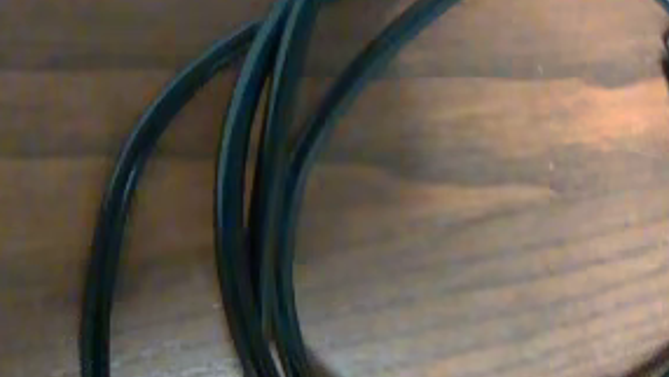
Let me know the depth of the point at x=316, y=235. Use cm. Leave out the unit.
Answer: 13.7
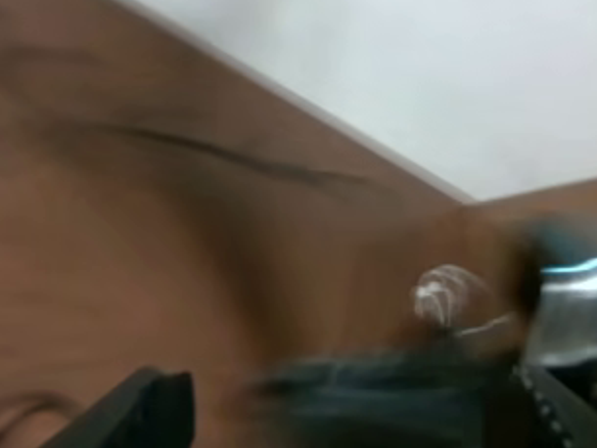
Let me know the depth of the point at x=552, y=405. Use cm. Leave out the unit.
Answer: 7.9
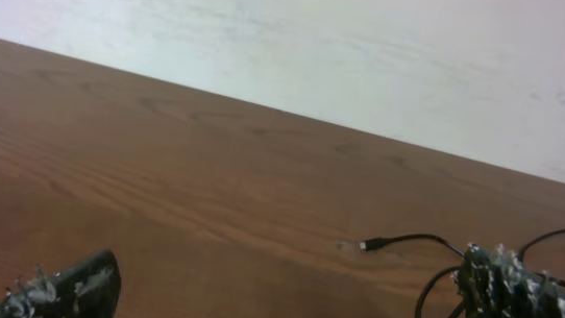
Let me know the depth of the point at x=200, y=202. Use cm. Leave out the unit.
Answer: 36.9
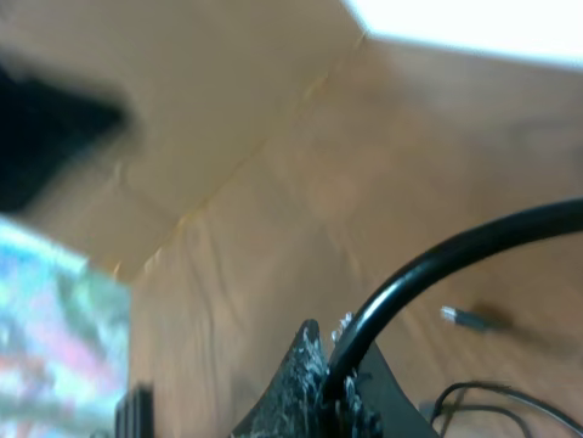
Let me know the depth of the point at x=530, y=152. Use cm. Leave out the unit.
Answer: 39.8
